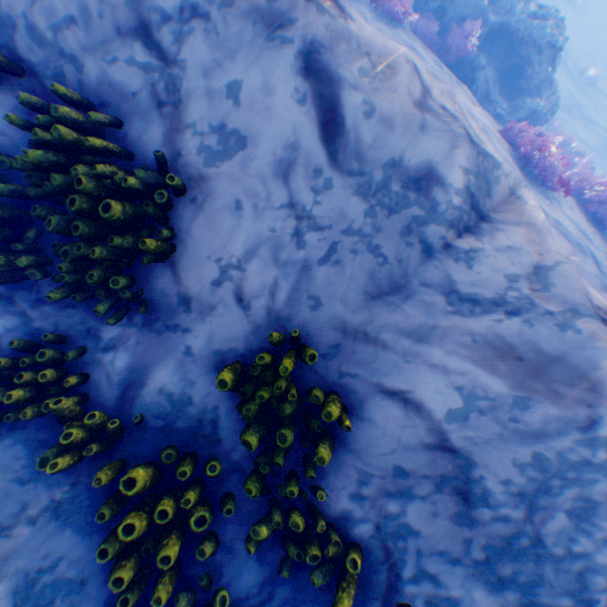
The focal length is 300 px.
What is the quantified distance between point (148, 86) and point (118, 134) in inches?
23.0

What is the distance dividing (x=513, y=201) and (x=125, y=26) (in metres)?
4.63

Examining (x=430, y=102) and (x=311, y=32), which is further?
(x=430, y=102)

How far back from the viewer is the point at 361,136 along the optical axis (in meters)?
3.13

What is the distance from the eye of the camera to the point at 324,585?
2.87m

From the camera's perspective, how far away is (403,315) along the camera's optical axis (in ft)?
10.2

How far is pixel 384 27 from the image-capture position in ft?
25.4

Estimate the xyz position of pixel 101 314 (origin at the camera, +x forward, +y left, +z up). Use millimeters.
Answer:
(3330, 2211, -120)

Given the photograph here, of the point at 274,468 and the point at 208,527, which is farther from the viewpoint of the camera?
the point at 274,468

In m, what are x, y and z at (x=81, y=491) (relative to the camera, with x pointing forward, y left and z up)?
(3.05, 2.23, -1.89)

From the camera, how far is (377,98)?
10.2 ft

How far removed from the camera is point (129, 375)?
3.48 metres

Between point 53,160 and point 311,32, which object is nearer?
point 53,160

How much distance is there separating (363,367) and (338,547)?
1648 millimetres

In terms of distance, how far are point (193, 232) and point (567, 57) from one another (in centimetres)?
2645

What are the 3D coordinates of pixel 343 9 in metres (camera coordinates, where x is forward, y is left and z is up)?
(3.79, -0.50, 3.67)

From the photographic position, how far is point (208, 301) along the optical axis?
3.35m

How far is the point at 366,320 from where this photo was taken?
3164 millimetres

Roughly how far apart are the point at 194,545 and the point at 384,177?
4.18 m

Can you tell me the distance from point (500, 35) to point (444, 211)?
34.2ft

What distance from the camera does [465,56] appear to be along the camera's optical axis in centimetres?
881
